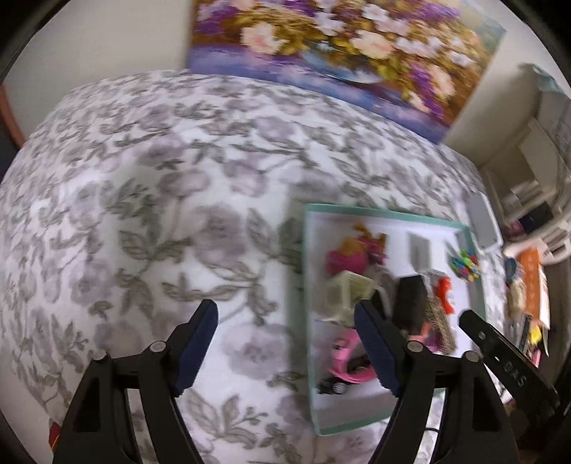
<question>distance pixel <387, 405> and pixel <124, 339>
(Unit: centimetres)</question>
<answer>approx. 29.1cm</answer>
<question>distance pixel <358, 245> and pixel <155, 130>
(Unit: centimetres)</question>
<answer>approx. 32.6cm</answer>
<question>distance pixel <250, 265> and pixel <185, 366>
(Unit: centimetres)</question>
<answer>approx. 15.1cm</answer>
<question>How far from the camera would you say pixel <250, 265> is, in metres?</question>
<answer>approx. 0.216m</answer>
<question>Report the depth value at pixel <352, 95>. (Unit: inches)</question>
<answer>approx. 13.6in</answer>
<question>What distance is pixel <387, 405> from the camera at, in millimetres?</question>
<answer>approx. 179mm</answer>
